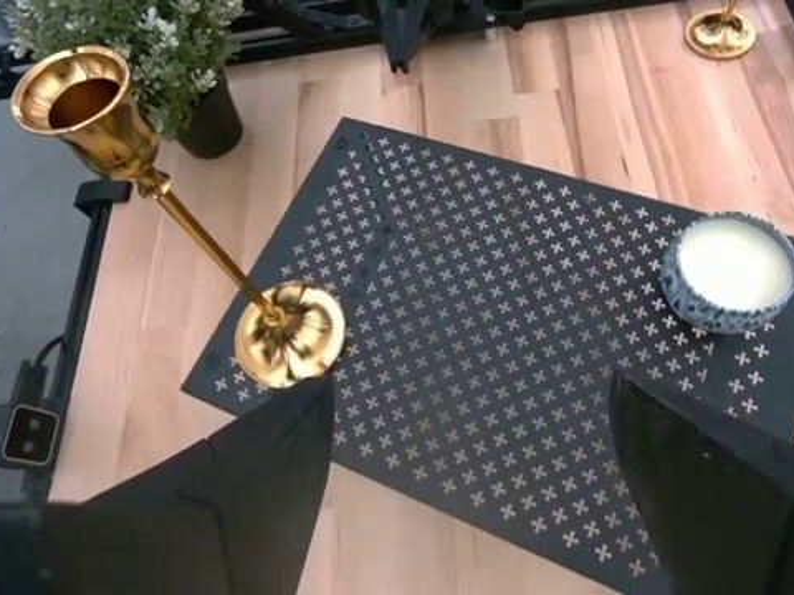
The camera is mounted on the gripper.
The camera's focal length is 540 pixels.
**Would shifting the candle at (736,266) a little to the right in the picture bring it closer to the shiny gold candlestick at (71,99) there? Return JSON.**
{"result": "no"}

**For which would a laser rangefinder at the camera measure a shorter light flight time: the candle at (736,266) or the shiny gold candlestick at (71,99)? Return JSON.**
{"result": "the shiny gold candlestick"}

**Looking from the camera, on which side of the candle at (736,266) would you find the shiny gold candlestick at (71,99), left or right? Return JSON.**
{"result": "left"}

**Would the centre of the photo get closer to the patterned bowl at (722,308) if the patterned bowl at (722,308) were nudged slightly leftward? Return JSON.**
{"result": "yes"}

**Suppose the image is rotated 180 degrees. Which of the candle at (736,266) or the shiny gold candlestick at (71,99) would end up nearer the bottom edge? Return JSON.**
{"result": "the shiny gold candlestick"}

